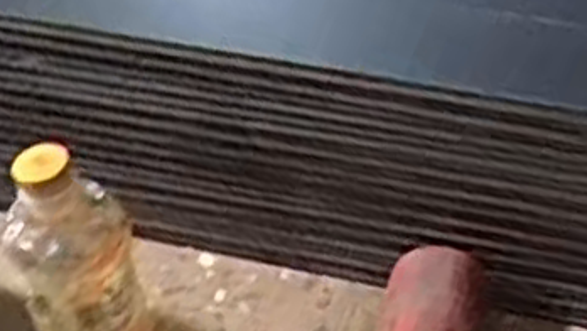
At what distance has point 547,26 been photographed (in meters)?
0.76

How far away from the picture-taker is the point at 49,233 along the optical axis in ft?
2.11

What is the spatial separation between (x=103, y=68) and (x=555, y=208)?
1.013 ft

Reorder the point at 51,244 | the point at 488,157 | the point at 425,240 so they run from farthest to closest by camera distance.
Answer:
the point at 425,240
the point at 488,157
the point at 51,244

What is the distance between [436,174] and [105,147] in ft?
0.77

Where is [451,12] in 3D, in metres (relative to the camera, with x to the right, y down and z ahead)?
(0.105, -0.102, 0.773)

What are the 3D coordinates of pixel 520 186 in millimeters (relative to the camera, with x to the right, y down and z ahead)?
(145, 13, 740)

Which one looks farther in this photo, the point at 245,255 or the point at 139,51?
the point at 245,255

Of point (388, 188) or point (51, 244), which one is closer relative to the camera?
point (51, 244)

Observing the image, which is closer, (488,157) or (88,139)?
(488,157)

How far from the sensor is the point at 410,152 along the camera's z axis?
741 mm

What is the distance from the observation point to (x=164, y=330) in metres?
0.79

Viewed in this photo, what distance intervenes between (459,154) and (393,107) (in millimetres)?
55

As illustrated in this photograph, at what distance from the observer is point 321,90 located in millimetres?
720

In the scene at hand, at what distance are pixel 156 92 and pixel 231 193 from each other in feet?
0.32

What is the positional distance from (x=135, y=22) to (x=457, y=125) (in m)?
0.29

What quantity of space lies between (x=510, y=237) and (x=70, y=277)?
0.30 meters

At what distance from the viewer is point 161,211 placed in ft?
2.77

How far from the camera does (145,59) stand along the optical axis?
2.452 ft

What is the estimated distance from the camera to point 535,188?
738mm

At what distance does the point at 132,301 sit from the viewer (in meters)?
0.68

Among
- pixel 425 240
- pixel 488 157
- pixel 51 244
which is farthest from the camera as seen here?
pixel 425 240

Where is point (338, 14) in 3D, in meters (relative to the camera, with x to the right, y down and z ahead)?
(0.031, -0.105, 0.808)
